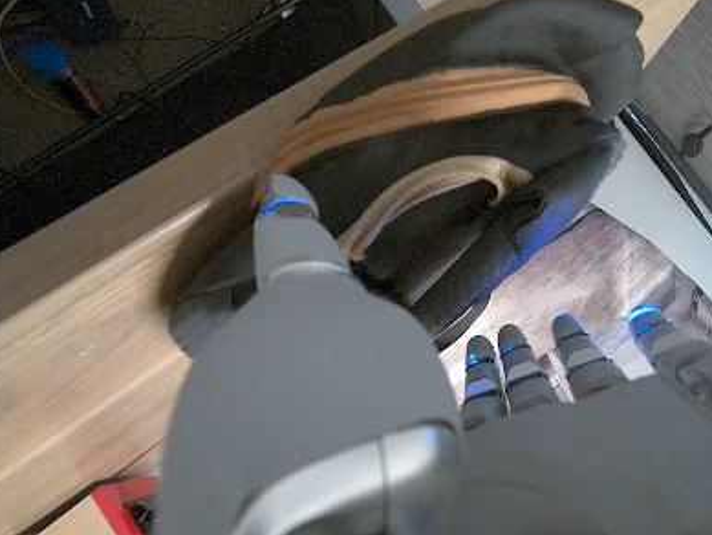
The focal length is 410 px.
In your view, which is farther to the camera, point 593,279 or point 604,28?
point 593,279

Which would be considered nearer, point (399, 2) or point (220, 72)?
point (399, 2)

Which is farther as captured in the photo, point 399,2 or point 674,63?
point 674,63

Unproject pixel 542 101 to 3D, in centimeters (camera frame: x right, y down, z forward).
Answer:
(8.2, -6.6, 17.1)

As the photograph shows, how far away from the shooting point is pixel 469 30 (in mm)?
155

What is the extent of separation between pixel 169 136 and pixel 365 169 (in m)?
1.060

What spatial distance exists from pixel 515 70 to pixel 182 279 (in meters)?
0.168

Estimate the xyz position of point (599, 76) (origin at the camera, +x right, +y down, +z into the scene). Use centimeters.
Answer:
(12.9, -9.3, 20.3)

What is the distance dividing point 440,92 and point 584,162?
67 millimetres

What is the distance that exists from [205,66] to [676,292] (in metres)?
1.211

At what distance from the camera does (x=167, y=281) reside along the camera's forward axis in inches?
7.76

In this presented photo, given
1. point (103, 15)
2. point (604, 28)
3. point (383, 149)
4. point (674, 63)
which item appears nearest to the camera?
point (383, 149)

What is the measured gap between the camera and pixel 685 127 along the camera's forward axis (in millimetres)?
1558

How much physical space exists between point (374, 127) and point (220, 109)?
1043 millimetres

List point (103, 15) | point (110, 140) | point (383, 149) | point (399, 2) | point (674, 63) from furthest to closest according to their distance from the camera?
point (674, 63) > point (110, 140) > point (103, 15) > point (399, 2) > point (383, 149)

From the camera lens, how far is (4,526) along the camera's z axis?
0.334 metres

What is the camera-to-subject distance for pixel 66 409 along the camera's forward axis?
0.786 feet

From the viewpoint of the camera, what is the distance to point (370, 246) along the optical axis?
160 millimetres

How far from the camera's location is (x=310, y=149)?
15.3 cm

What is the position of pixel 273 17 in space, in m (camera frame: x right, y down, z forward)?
(-0.189, -0.565, 1.113)

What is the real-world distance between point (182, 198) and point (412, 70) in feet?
0.321

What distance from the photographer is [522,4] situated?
0.159 metres

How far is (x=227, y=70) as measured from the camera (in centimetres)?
112.1
